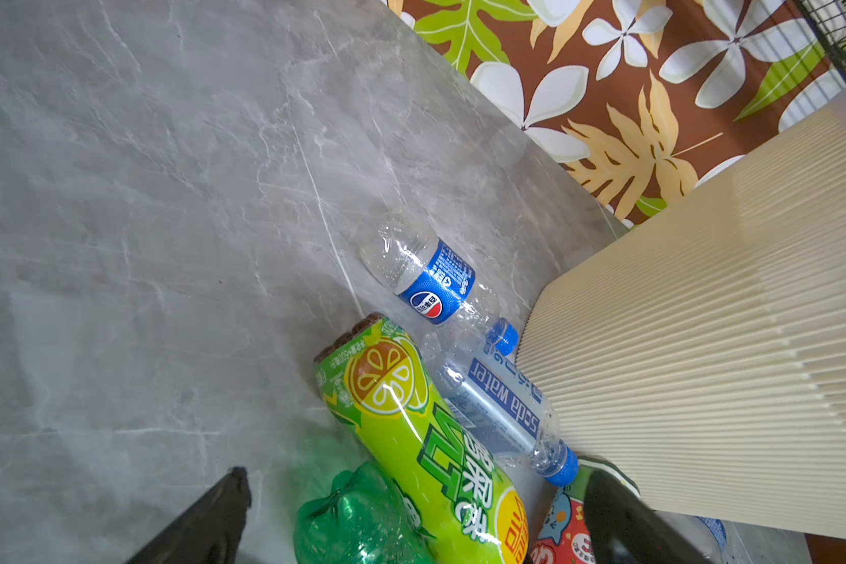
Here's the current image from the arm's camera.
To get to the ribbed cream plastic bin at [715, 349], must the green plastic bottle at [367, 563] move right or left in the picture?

right

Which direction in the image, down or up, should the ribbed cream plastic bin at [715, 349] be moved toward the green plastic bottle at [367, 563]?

down

